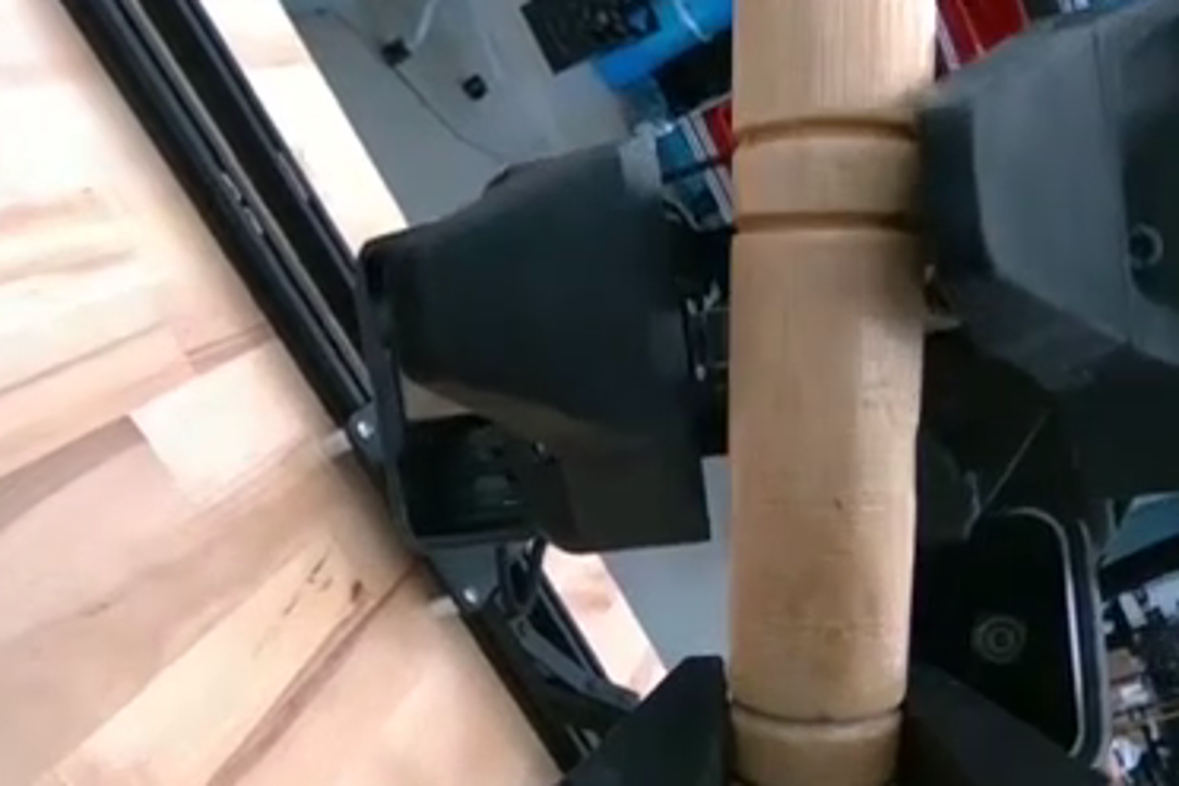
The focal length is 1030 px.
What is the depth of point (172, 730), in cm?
39.8
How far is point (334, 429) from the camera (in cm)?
54.9
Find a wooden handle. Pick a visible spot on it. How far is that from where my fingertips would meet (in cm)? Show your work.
Where the fingertips would meet: at (810, 714), depth ≈ 11.0 cm
Wooden handle: at (828, 7), depth ≈ 8.0 cm
Ahead = object depth - fingertip depth = 8.0 - 11.0 = -3.0 cm
Right of the fingertips ≈ -0.1 cm
Down from the fingertips ≈ -6.1 cm
Straight-line distance = √(ahead² + right² + down²) = √((-3.0)² + (-0.1)² + (-6.1)²) = 6.8 cm
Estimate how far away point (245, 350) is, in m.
0.507
